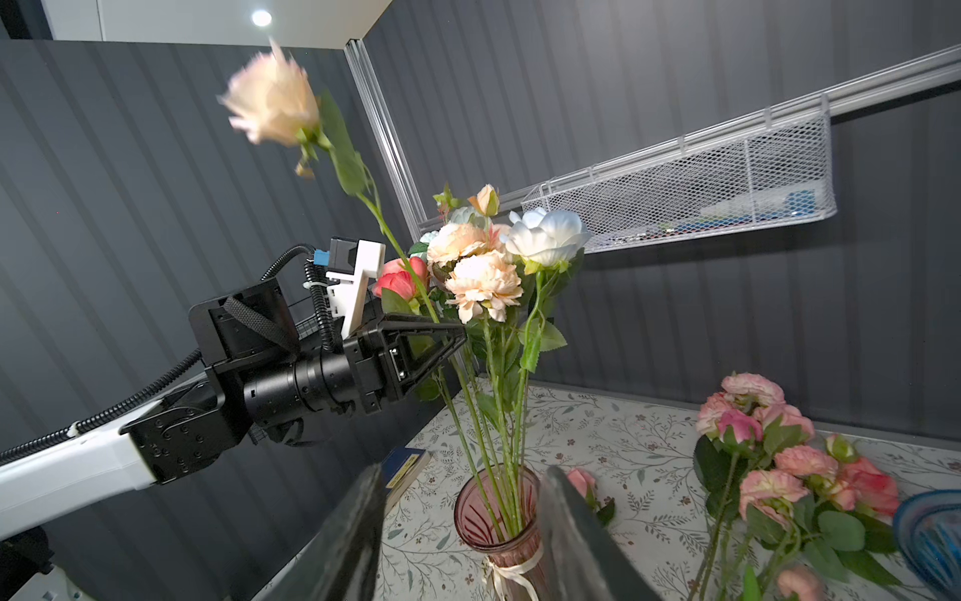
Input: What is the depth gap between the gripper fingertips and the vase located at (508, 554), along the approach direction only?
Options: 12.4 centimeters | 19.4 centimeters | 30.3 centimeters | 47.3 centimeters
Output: 12.4 centimeters
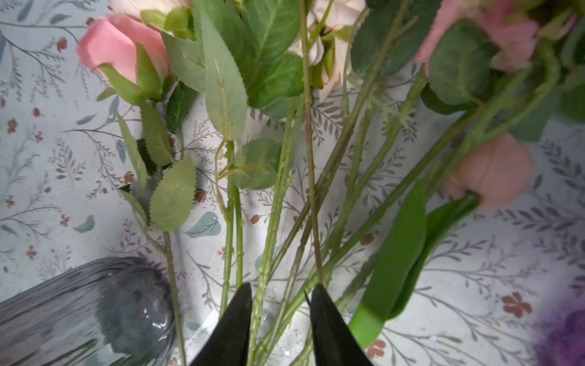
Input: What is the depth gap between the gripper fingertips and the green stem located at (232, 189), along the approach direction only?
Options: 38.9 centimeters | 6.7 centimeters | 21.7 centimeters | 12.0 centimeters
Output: 6.7 centimeters
